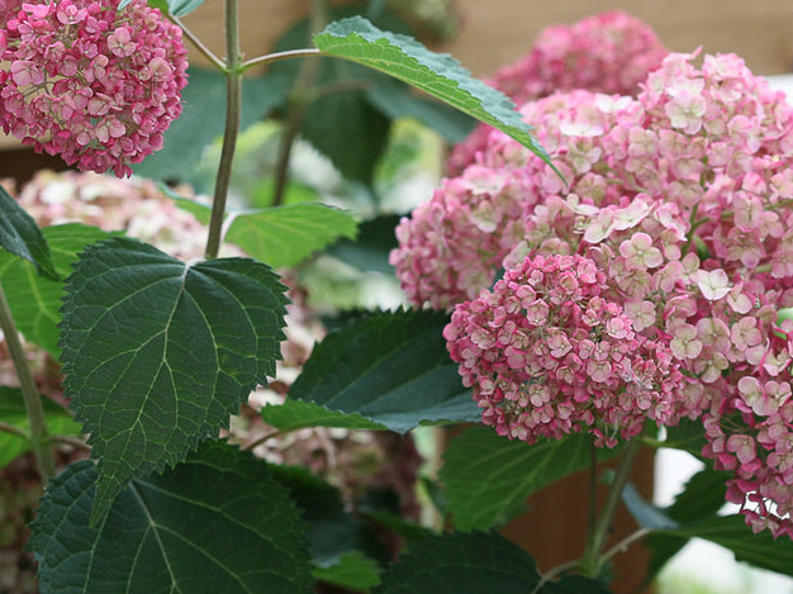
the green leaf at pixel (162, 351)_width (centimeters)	7.0
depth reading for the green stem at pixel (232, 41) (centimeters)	69.8
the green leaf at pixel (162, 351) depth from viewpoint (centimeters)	66.2
